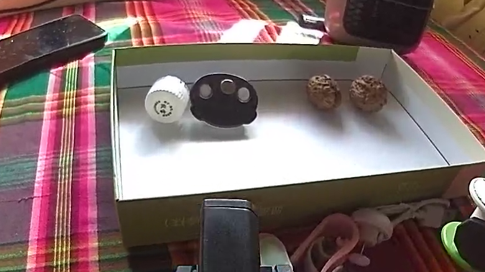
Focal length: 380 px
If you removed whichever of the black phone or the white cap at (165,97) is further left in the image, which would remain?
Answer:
The white cap.
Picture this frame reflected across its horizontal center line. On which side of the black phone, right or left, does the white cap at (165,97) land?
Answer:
Right.
